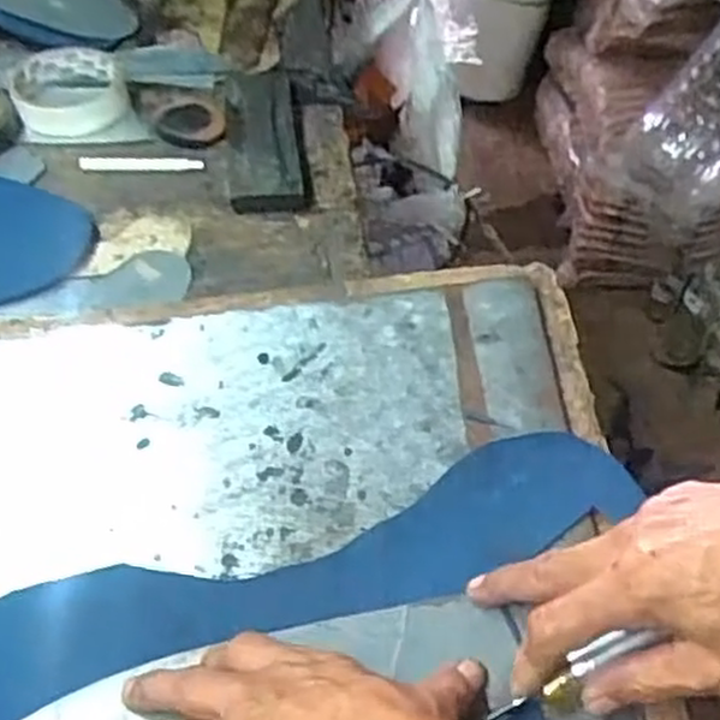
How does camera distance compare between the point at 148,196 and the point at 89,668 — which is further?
the point at 148,196

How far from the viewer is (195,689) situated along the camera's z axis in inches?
14.38

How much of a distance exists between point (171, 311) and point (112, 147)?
0.20 meters

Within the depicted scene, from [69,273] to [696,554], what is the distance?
1.476ft

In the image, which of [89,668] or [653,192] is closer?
[89,668]

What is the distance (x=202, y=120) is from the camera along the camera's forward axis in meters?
0.72

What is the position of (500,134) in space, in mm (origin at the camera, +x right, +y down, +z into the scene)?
(334, -532, 2192)

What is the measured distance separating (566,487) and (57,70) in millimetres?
541

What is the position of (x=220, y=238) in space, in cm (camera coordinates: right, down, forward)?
(-9.5, -8.2, 64.2)

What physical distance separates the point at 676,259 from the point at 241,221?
1274 mm

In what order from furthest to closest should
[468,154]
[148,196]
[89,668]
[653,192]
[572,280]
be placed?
[468,154] → [572,280] → [653,192] → [148,196] → [89,668]

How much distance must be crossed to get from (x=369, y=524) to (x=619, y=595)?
156 mm

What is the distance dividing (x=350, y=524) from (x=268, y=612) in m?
0.06

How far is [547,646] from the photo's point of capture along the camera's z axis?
35.5 centimetres

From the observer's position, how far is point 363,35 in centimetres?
109.1

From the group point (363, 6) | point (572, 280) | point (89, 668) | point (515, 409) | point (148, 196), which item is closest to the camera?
point (89, 668)

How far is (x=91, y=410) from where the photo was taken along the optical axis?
20.37 inches

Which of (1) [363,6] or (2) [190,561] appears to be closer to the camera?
(2) [190,561]

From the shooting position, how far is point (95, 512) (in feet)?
1.57

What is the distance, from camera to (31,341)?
551 millimetres

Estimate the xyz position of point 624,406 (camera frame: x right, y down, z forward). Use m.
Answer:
(0.486, 0.086, 1.651)

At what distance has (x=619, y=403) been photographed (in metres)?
1.66

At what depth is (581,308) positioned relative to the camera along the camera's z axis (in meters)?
1.82
